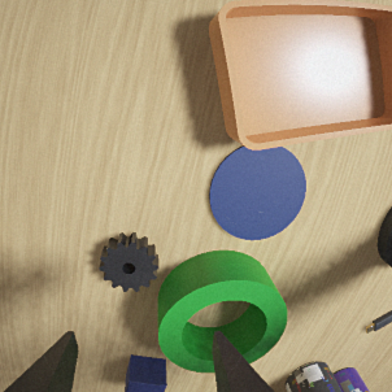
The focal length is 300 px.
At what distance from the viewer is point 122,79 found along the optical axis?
212mm

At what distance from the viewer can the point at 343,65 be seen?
8.89 inches

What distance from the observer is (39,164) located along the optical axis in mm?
223

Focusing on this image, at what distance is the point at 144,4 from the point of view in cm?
19.5

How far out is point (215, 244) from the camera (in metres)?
0.268

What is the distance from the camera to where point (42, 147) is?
219 millimetres

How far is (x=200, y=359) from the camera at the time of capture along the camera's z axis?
253 millimetres

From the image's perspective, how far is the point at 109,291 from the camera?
0.889ft

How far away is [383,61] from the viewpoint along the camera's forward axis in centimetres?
22.5
